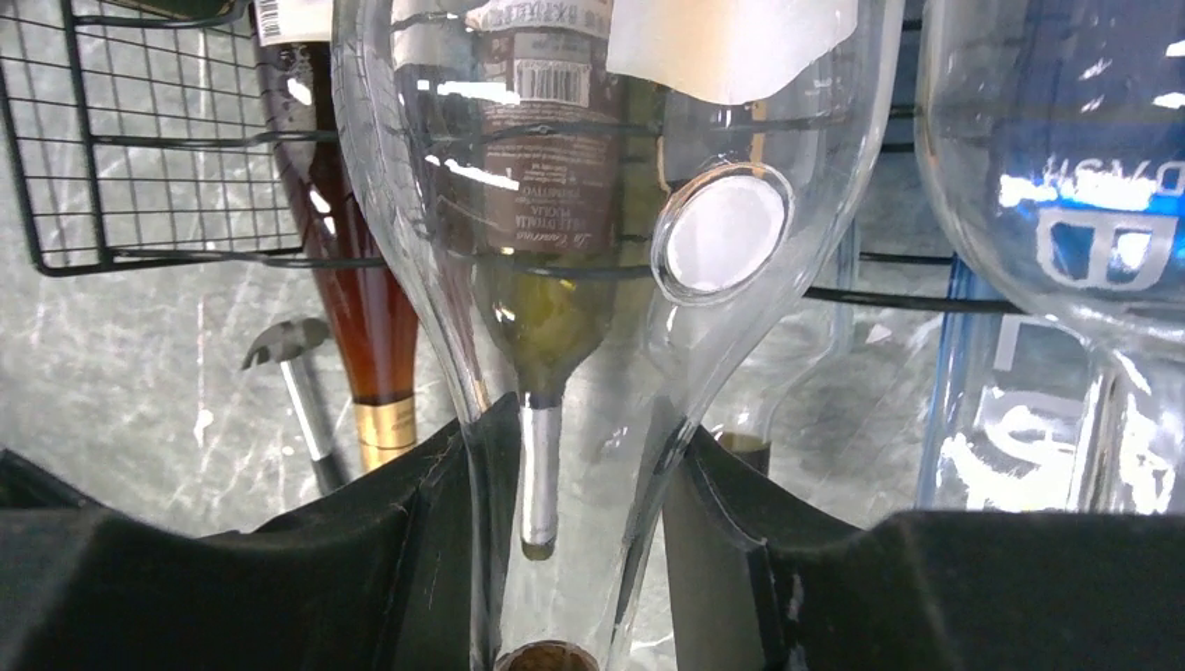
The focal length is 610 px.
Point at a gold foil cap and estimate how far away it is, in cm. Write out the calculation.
Location: (384, 420)
Opposite edges: (359, 438), (415, 431)
Span in the image = sqrt((415 - 359)^2 + (438 - 431)^2) = 56 px
Real span: about 2.6 cm
Distance from the camera = focal length * real span / span in the image = 610 * 2.6 / 56 = 28.3 cm
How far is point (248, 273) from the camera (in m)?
0.382
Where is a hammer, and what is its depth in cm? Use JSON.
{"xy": [289, 338], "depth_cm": 36.2}
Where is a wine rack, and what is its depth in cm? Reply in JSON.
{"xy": [158, 167], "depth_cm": 39.2}
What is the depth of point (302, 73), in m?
0.236
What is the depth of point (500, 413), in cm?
10.8
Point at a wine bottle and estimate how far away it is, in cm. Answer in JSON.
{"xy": [368, 308], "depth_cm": 27.7}
